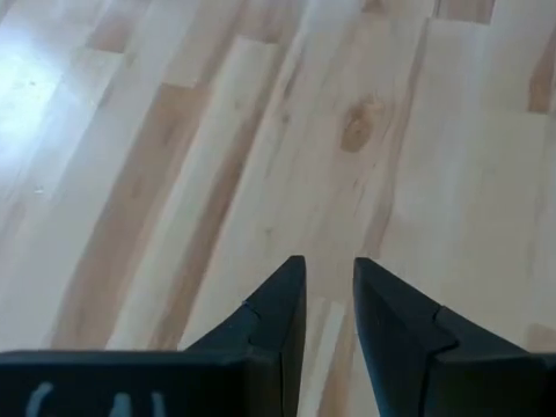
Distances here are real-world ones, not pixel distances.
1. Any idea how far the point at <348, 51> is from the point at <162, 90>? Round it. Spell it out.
fourteen centimetres
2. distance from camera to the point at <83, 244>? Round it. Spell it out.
twenty-six centimetres
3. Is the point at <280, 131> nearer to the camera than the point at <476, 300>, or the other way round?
the point at <476, 300>
